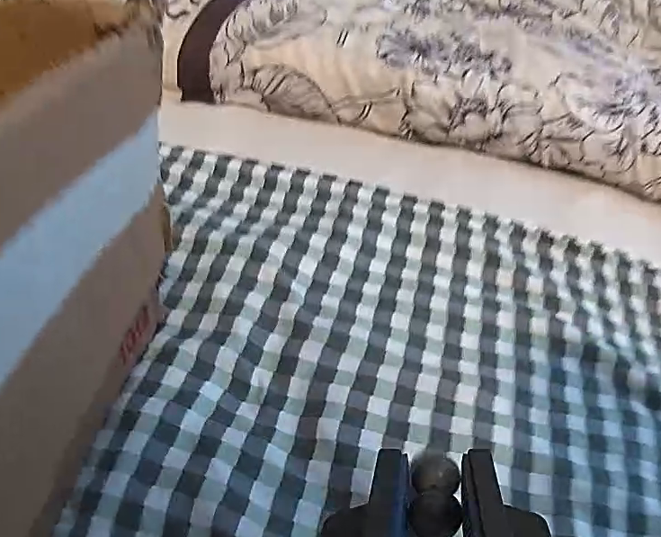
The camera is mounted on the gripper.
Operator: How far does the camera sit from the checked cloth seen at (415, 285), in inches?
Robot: About 12.1 inches.
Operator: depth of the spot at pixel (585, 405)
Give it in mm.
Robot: About 248 millimeters.
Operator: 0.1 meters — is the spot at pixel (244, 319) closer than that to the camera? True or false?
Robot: False.
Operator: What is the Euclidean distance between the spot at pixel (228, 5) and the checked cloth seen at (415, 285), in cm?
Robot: About 35.6 centimeters.
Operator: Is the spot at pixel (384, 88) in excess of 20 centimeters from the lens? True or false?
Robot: True.
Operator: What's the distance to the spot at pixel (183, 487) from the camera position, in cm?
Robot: About 19.4 centimeters.
